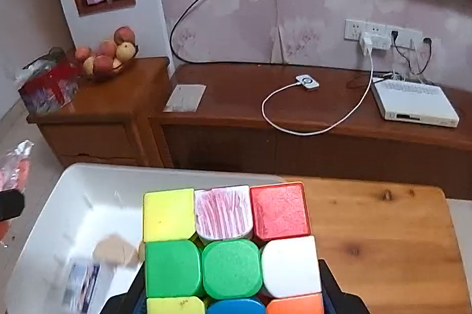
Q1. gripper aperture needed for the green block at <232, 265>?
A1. 17 mm

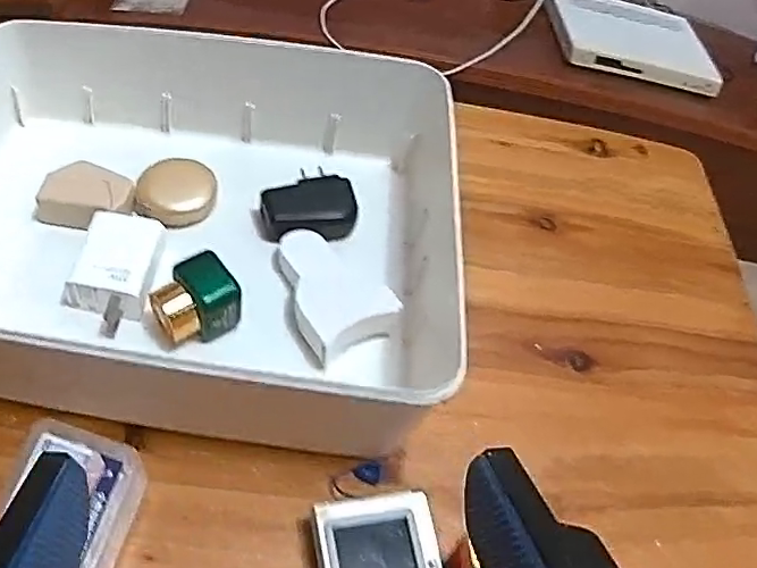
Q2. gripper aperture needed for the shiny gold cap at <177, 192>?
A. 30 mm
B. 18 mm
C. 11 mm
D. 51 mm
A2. D

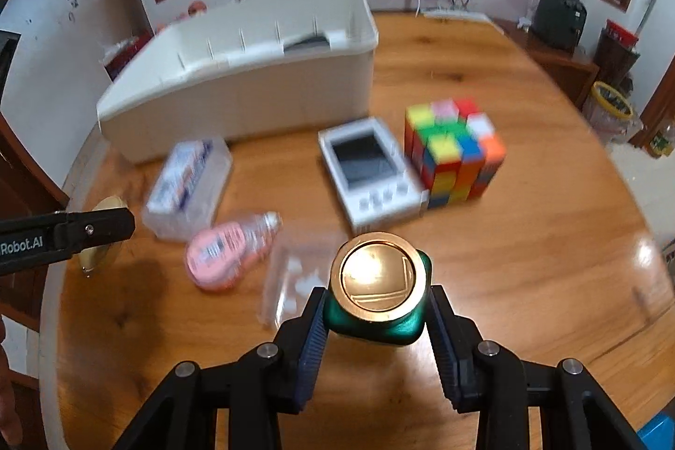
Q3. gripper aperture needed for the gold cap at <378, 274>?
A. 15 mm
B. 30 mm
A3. B

